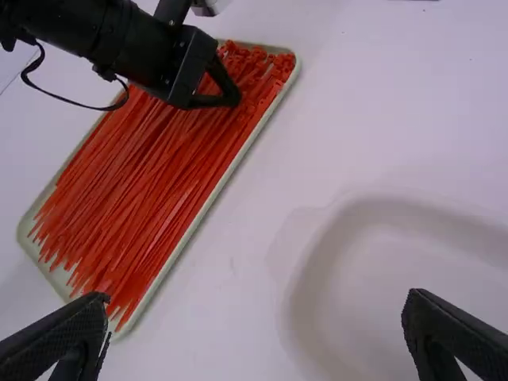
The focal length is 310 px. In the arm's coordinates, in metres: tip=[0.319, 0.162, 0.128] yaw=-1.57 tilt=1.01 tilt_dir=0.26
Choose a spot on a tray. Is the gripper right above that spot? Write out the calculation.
Tray: at (59, 277)
Spot straight below the gripper: (341, 340)
Gap right in the image: about -0.317 m
Gap up in the image: about 0.074 m
Image right, in the arm's axes = (cos(yaw), sin(yaw)) = (cos(-1.57), sin(-1.57)) = (0.001, -1.000)
Image up, in the arm's axes = (-sin(yaw), cos(yaw)) = (1.000, 0.001)
Move = gap right * image right + gap up * image up = -0.317 * (0.001, -1.000) + 0.074 * (1.000, 0.001) = (0.074, 0.317) m
Goal = tip + move = (0.319, 0.162) + (0.074, 0.317) = (0.393, 0.479) m
Length of the move = sqrt(0.074^2 + 0.317^2) = 0.326 m
Lined up (within 0.02 m)? 0.326 >= 0.02, so no
